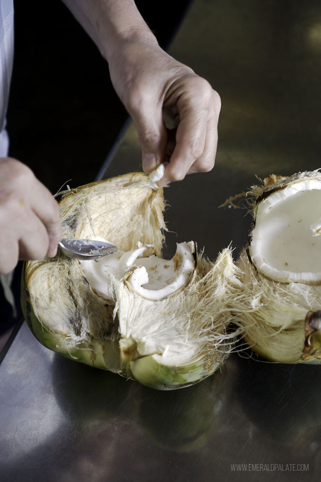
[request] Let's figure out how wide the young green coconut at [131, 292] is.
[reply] 19.9cm
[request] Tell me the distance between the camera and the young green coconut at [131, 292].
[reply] 59.7cm
